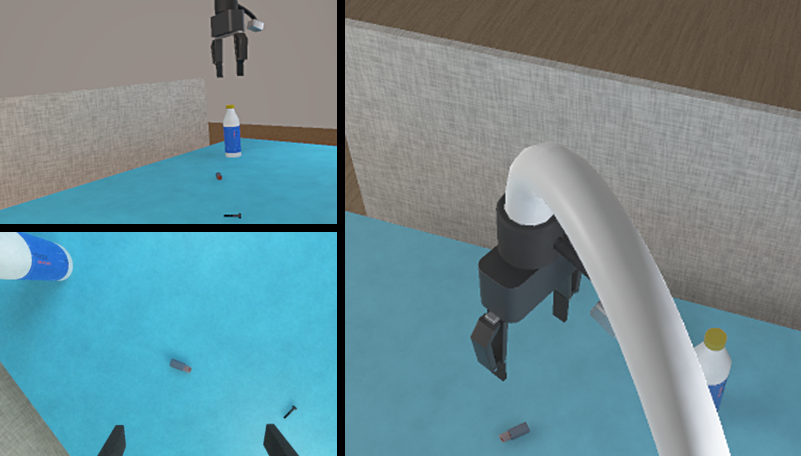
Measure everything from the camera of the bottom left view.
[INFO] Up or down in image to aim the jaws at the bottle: up
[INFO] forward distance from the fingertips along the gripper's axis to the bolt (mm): 296
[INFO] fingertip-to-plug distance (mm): 285
